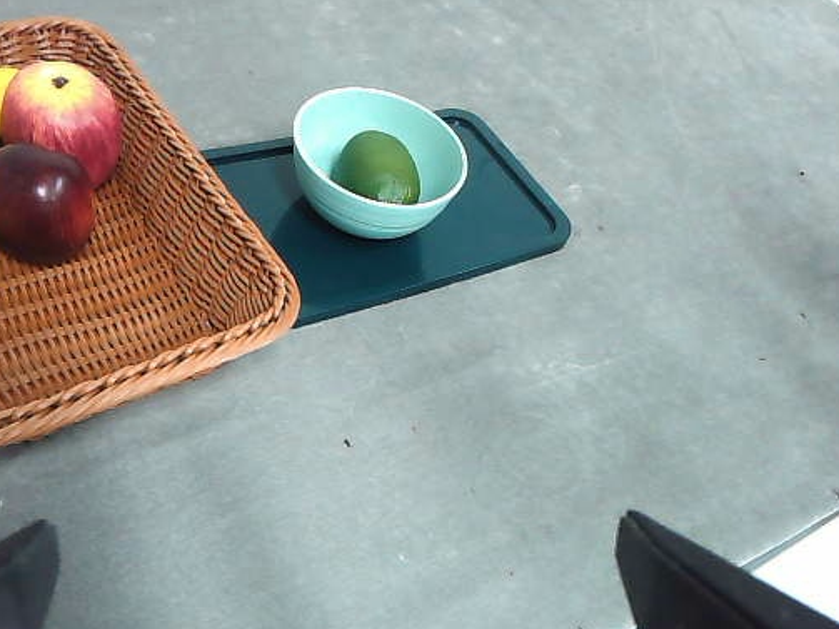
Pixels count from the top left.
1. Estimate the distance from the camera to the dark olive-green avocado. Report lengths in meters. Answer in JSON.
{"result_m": 0.509}
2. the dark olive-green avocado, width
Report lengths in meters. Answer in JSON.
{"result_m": 0.058}
